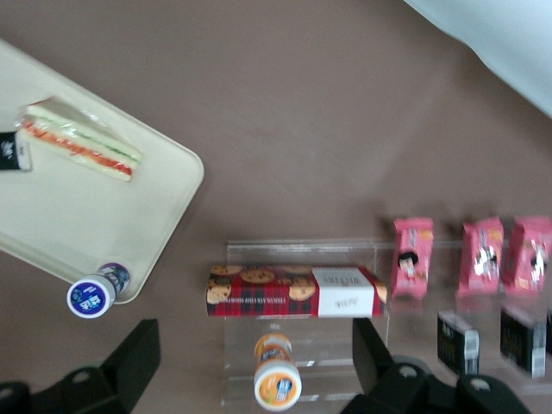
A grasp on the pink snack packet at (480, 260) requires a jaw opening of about 2.1 inches.
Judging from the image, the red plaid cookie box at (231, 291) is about 9.3 inches long.
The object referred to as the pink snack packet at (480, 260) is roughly 4.5 inches long.
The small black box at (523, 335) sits 17.5 inches from the camera.
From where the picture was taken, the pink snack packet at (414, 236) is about 19.0 inches away.
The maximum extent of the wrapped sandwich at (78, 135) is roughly 6.9 inches.
